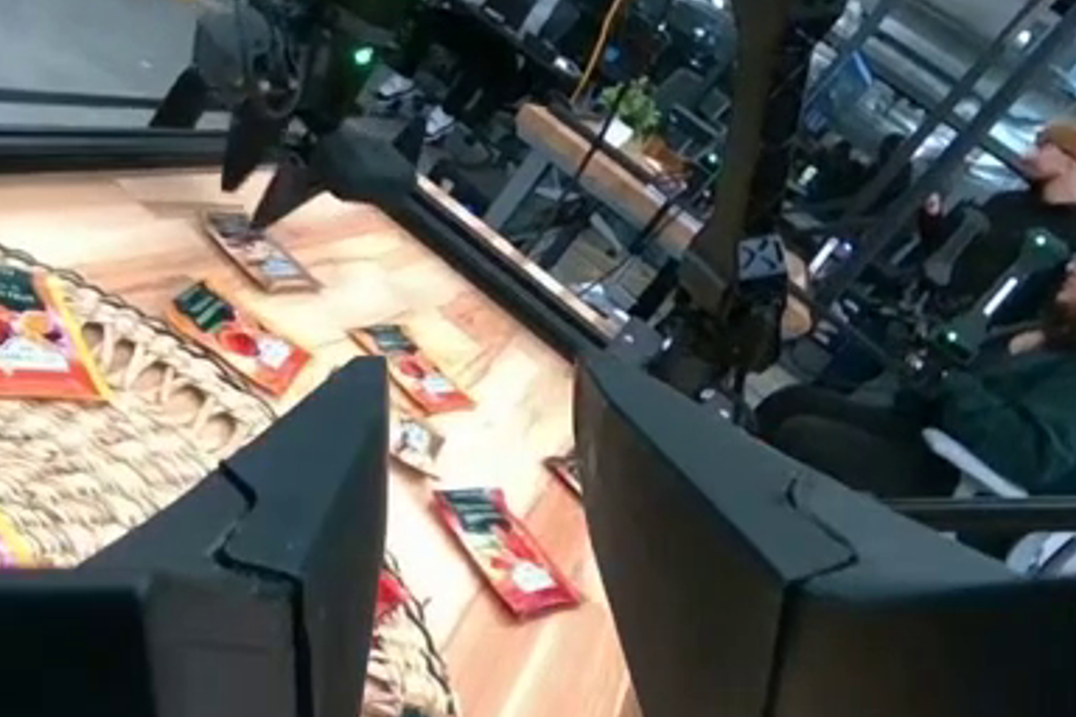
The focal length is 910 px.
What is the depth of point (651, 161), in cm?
205.5
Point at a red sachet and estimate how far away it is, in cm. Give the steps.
Pixel: (528, 583)
Edge pixels: (457, 491), (550, 610)
Apparent size = √((550 − 457)² + (610 − 491)²) = 151 px
Physical size ≈ 7.3 cm
Depth = focal length × physical size ÷ apparent size = 910 × 7.3 ÷ 151 = 44.0 cm
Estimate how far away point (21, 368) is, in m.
0.344
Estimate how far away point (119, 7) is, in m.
3.729
